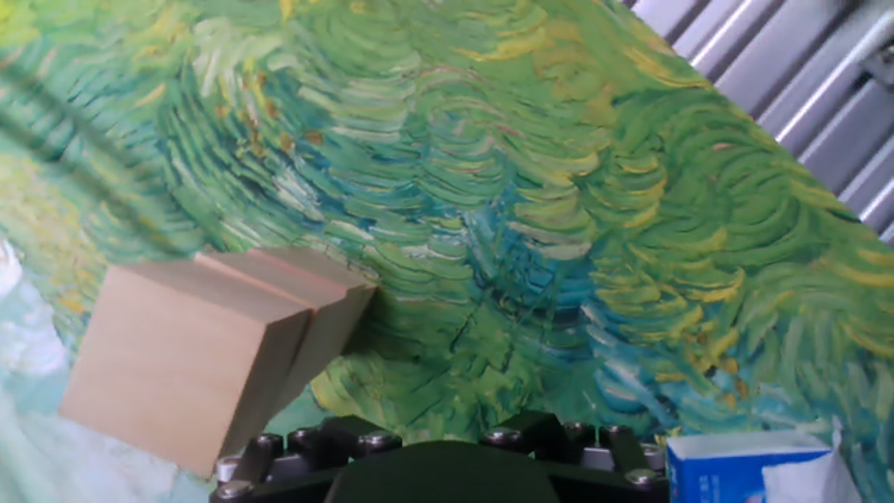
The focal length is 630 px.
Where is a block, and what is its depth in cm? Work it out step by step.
Pixel: (182, 369)
Edge pixels: (149, 452), (217, 273)
Size in the image = sqrt((217 - 149)**2 + (452 - 273)**2) = 191 px
Real size ~ 7.3 cm
Depth = focal length * real size / size in the image = 630 * 7.3 / 191 = 24.1 cm
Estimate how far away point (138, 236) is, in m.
0.454
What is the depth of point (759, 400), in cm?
43.4
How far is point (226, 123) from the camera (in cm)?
45.3
